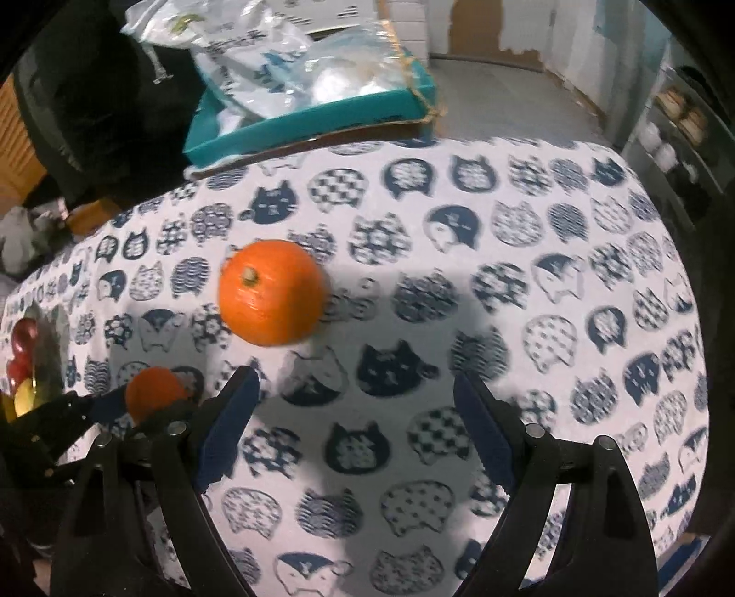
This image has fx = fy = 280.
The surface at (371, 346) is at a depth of 170mm.
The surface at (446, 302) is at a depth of 172mm.
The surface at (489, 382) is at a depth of 150mm.
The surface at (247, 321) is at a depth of 138mm.
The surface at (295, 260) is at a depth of 145mm.
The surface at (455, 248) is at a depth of 181mm.
